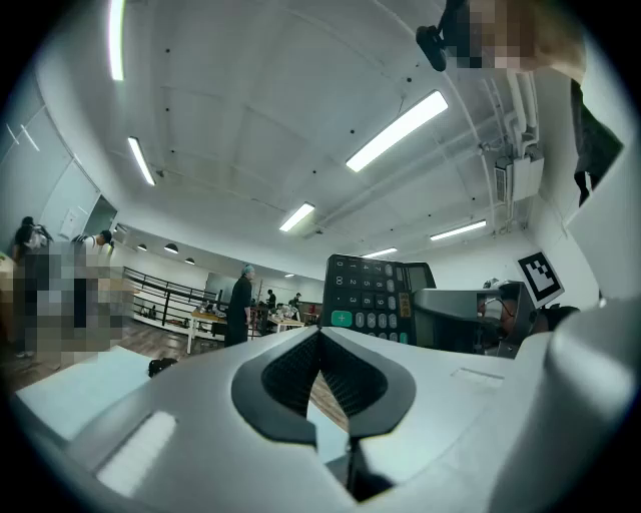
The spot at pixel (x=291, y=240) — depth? 4.63 m.
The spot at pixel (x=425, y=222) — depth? 3.34 m.
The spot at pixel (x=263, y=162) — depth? 2.50 m.
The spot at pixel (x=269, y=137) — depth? 2.02 m.
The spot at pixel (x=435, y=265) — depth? 3.96 m.
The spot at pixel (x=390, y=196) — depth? 2.86 m.
